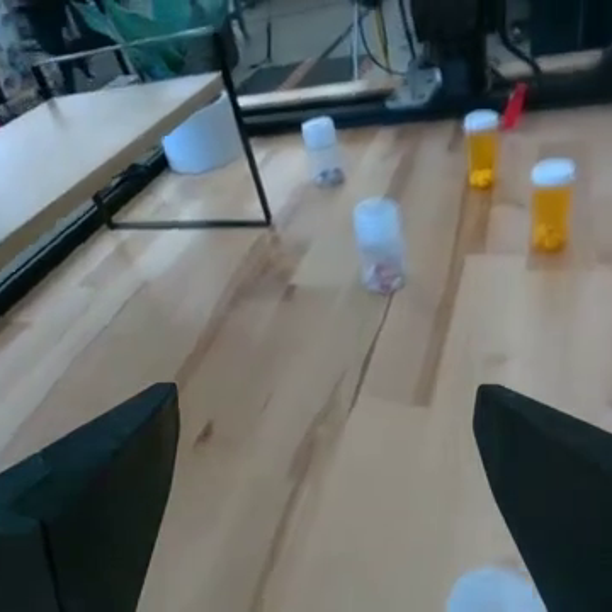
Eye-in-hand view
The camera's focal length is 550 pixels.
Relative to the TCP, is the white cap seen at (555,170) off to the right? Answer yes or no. yes
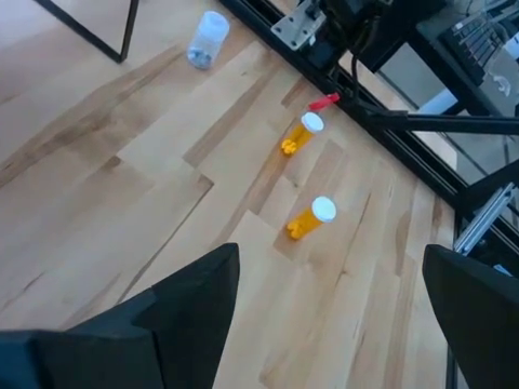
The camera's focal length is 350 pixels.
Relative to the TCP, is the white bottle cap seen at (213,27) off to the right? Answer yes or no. no
